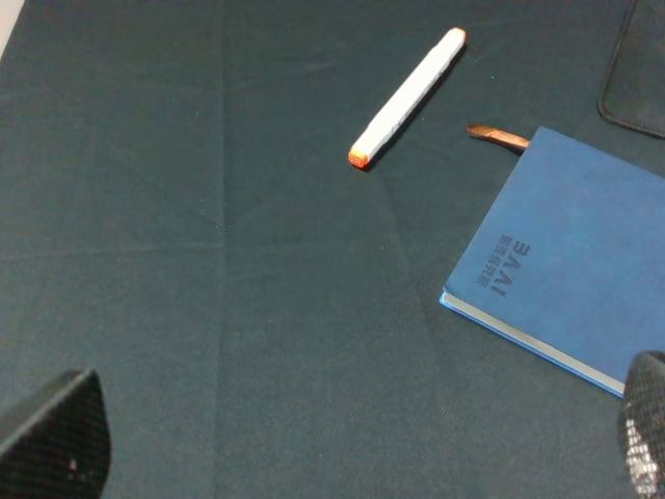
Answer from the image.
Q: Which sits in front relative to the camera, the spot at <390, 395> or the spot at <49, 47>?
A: the spot at <390, 395>
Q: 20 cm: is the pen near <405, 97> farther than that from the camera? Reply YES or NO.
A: YES
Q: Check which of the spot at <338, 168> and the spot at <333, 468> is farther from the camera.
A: the spot at <338, 168>
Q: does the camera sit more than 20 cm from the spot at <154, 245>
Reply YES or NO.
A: YES
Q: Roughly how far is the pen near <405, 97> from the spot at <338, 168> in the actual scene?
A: 7.6 cm
